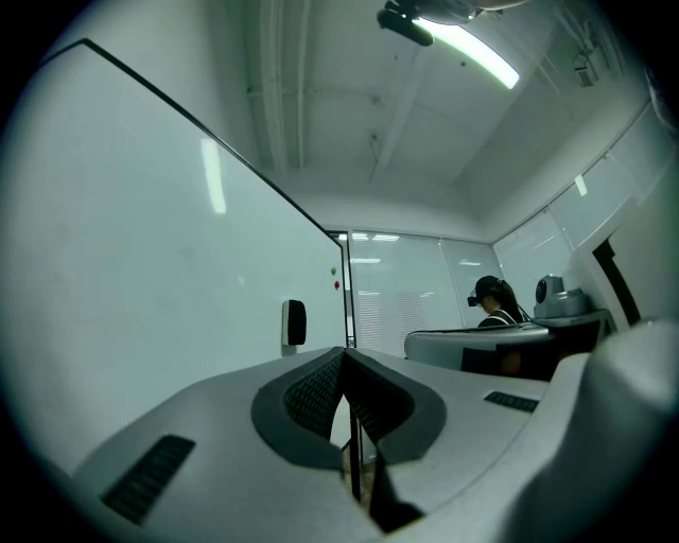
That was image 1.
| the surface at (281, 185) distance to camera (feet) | 6 |
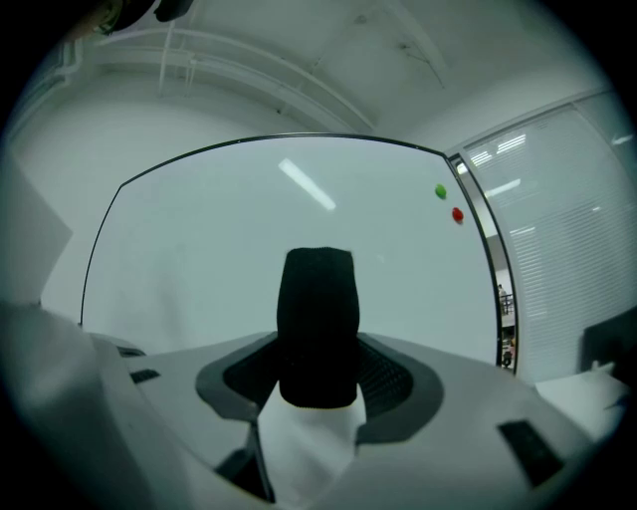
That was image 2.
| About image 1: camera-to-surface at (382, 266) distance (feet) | 6 |
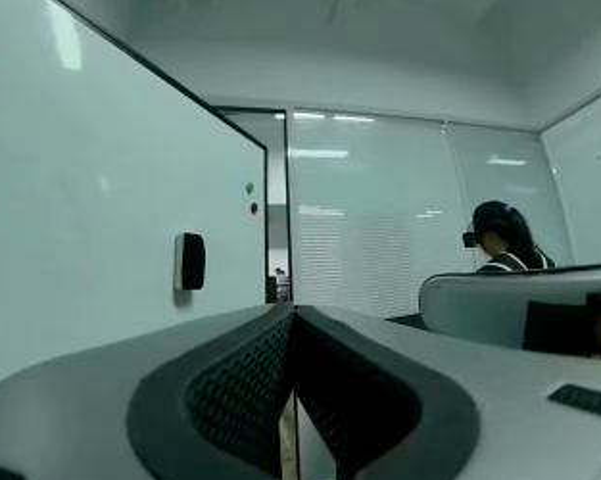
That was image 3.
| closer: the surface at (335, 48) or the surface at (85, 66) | surface at (85, 66) |
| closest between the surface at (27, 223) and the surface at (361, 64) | surface at (27, 223) |
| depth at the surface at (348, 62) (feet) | 6 |
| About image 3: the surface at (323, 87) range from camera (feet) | 6 |
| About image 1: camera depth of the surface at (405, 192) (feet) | 7 |
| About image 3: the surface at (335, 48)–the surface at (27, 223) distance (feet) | 7 |
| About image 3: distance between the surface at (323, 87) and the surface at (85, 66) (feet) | 6 |
